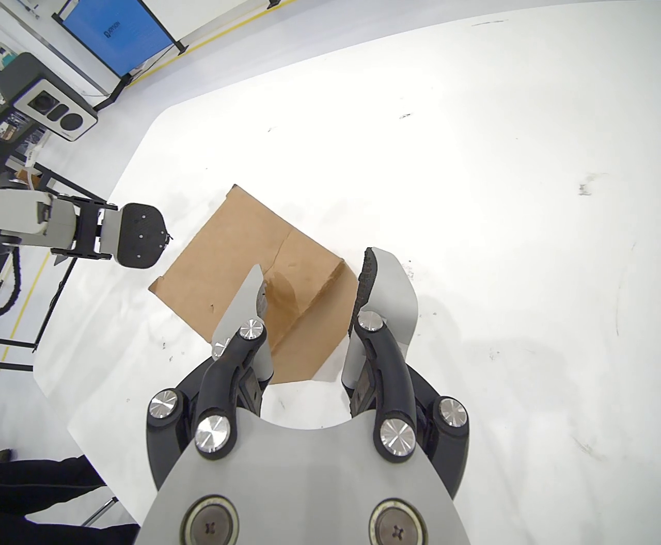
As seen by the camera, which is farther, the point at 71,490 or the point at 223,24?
the point at 223,24

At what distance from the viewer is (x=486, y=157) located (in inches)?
7.42

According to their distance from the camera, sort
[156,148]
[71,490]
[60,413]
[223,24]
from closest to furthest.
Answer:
[60,413] → [156,148] → [71,490] → [223,24]

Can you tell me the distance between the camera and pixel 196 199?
34.4 centimetres

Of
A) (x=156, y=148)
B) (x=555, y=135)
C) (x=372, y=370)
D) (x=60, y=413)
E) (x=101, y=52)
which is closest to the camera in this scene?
(x=372, y=370)

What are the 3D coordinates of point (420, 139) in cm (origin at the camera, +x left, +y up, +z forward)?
(-9.5, 11.4, 22.2)

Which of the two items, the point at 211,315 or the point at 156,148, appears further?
the point at 156,148

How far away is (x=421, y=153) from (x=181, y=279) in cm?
21.5

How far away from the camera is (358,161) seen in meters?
0.244

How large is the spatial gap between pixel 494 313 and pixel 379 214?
11.3 cm

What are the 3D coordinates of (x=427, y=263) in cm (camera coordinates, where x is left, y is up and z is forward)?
(-8.1, -0.1, 18.0)

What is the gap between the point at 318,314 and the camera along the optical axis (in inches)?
5.14

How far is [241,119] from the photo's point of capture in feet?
1.221

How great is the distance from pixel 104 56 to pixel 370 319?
13.901 feet

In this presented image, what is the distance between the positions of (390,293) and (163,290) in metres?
0.124

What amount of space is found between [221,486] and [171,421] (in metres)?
0.026

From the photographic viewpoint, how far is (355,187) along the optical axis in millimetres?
234

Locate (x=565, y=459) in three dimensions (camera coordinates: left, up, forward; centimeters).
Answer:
(-13.0, -10.2, 11.1)

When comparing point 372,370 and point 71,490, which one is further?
point 71,490

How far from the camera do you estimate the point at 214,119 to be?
0.411m

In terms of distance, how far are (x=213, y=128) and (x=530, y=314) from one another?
472 mm

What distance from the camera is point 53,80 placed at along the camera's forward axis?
16.2 cm

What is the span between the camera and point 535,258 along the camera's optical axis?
5.93 inches
